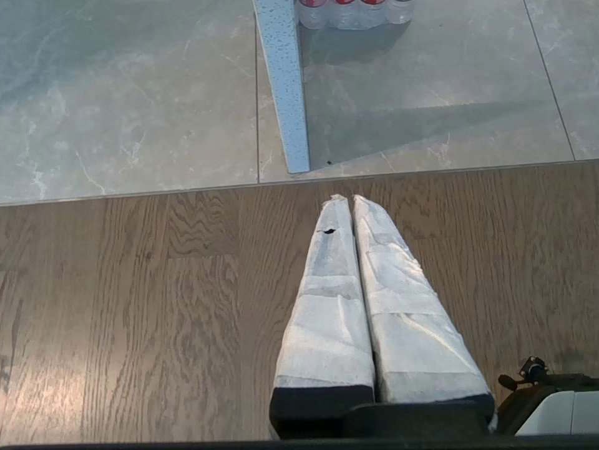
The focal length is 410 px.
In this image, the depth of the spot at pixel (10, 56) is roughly 940 millimetres.
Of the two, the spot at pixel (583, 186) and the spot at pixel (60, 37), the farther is the spot at pixel (60, 37).
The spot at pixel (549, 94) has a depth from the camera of 823 millimetres.
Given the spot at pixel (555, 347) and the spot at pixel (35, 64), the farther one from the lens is the spot at pixel (35, 64).
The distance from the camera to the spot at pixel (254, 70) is 888 millimetres.
